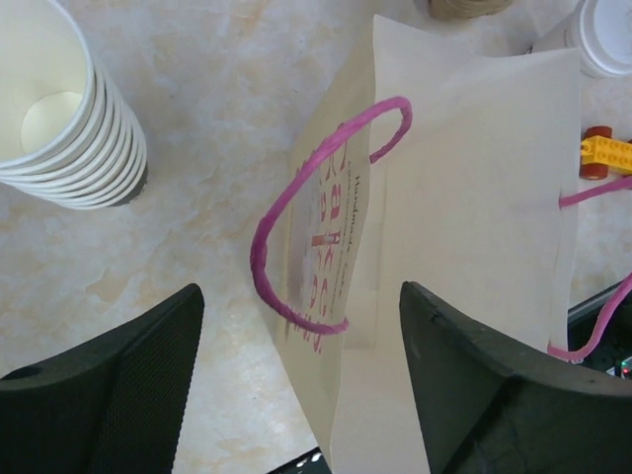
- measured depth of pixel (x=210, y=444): 0.429 m
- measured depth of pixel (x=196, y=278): 0.431 m
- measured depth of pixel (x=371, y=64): 0.203 m
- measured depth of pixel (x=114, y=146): 0.250 m
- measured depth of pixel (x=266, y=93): 0.455 m
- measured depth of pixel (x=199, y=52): 0.439 m
